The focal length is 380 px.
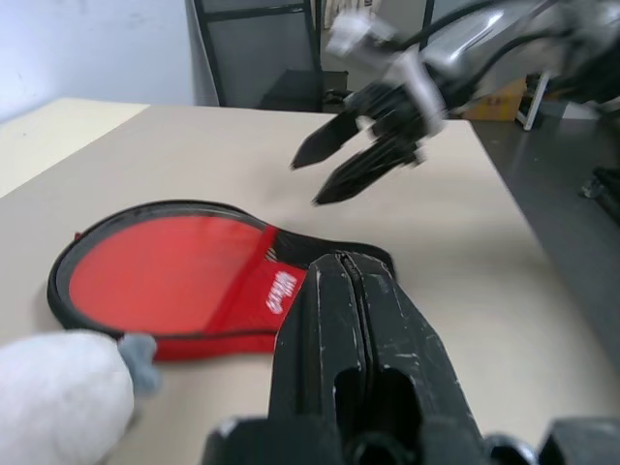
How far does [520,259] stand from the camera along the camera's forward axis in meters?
0.37

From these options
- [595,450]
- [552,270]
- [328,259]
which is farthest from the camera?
[552,270]

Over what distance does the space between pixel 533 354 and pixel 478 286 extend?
0.248 ft

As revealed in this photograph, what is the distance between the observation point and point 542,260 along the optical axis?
1.205ft

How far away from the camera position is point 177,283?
31.8 centimetres

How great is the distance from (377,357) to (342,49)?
283mm

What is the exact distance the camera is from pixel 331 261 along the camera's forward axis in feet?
0.28

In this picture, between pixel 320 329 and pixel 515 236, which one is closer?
pixel 320 329

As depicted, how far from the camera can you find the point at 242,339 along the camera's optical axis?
27.2 centimetres

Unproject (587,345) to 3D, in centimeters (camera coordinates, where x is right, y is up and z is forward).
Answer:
(21.0, -8.6, 28.6)

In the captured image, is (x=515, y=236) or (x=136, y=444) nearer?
(x=136, y=444)

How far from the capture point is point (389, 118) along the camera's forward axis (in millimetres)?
280

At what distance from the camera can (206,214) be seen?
0.39 m

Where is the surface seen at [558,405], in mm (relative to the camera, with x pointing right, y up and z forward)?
(163, -114, 247)

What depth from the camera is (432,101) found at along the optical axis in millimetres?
274

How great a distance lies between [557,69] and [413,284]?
0.21m

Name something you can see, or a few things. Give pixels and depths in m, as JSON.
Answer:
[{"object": "red case", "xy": [175, 281], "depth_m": 0.320}]

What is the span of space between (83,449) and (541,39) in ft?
1.29
